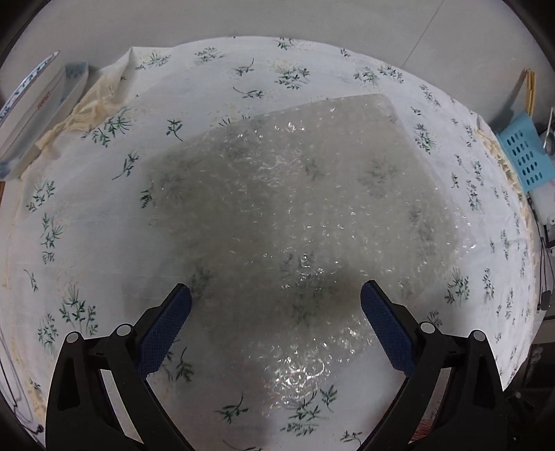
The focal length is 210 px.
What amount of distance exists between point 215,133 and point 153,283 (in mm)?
113

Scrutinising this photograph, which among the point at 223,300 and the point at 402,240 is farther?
the point at 402,240

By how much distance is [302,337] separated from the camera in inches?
4.51

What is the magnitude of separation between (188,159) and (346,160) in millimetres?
116

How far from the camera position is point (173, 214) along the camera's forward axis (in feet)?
0.41

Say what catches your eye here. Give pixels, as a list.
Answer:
- patterned plate [26,84]
- floral tablecloth [87,222]
- blue perforated basket [524,153]

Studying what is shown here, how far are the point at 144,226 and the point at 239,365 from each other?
0.10m

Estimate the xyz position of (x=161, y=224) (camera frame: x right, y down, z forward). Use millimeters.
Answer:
(-72, -3, 121)

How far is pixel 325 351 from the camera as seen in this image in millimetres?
114

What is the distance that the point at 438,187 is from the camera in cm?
16.3

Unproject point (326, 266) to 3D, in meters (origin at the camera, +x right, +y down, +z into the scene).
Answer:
(0.032, 0.024, 0.128)

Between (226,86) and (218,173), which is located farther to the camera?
(226,86)

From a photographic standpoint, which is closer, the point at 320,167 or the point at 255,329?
the point at 255,329

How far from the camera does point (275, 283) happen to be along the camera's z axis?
0.398 ft

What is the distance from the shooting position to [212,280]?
11.7 cm

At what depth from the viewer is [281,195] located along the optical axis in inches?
5.38

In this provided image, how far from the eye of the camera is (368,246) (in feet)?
0.44

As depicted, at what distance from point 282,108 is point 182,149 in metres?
0.09
